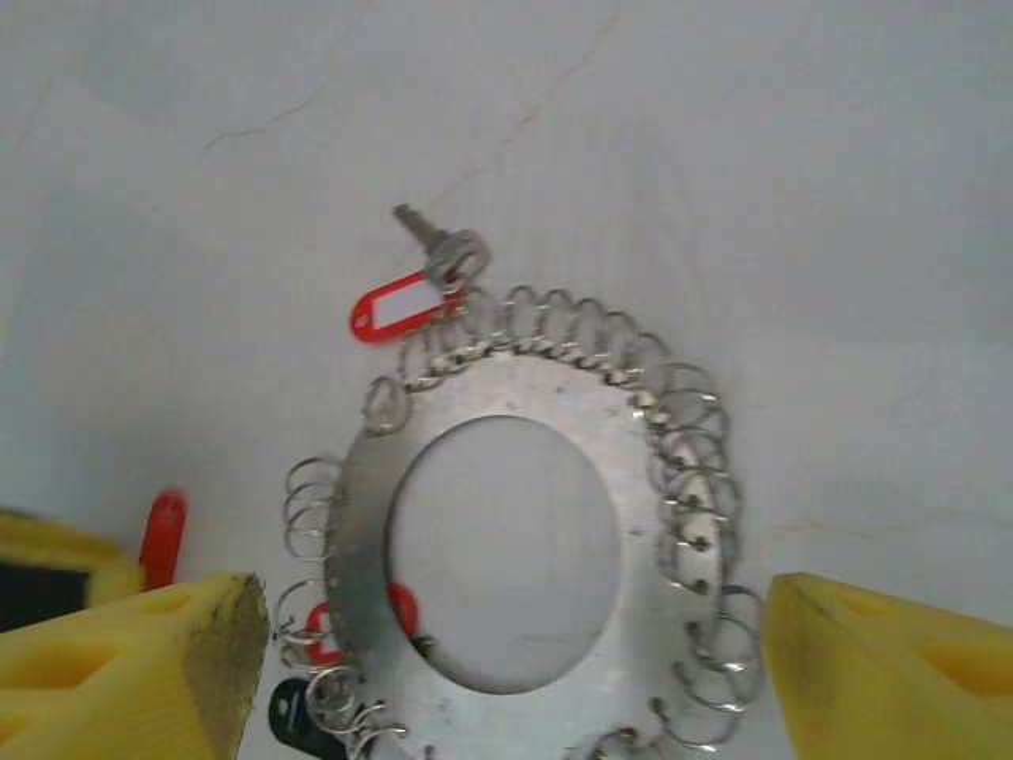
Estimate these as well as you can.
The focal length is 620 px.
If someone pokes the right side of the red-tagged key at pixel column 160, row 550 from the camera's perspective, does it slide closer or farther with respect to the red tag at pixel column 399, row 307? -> farther
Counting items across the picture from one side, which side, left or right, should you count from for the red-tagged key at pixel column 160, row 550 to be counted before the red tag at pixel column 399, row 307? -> left
